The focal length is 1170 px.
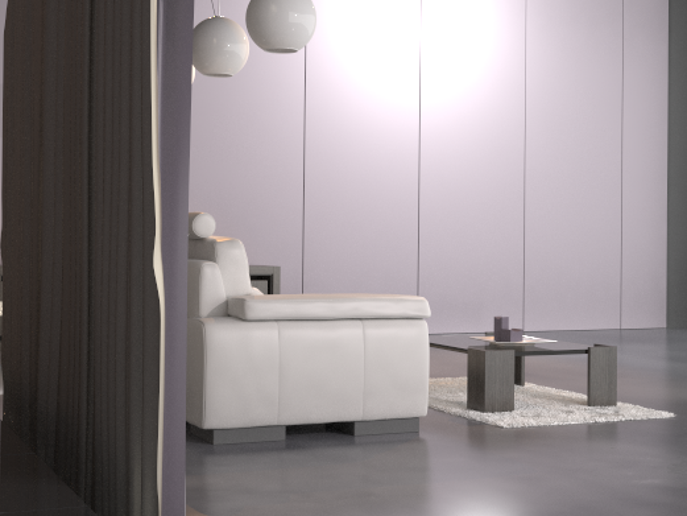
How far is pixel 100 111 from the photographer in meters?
2.59

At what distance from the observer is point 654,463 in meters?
4.03

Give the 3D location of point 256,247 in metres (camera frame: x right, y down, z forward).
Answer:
(-0.65, -0.08, 8.79)

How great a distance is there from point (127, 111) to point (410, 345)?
7.82 ft

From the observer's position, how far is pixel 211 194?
8.64m

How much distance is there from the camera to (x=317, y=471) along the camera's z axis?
3814 millimetres

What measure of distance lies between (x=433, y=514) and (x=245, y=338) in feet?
4.17

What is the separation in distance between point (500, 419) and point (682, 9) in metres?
6.67

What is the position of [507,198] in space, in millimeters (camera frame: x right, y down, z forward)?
(1358, -494, 9698)

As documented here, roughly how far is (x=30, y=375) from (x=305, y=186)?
569 cm

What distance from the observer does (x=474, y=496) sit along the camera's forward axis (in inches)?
137

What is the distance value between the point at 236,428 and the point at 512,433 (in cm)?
110

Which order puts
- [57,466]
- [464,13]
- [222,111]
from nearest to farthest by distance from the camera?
[57,466]
[222,111]
[464,13]

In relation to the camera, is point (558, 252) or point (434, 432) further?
point (558, 252)

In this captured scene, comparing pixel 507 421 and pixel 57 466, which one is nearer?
pixel 57 466

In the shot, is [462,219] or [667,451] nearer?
[667,451]

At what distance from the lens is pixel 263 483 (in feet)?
11.9

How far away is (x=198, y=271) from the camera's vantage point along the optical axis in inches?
174

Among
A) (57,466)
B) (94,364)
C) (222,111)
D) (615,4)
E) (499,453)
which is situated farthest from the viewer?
(615,4)

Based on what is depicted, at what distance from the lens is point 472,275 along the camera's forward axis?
9574 millimetres

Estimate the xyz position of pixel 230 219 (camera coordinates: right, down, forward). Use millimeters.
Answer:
(-845, -286, 8696)

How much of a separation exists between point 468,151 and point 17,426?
6462 mm

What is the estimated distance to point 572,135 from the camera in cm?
996
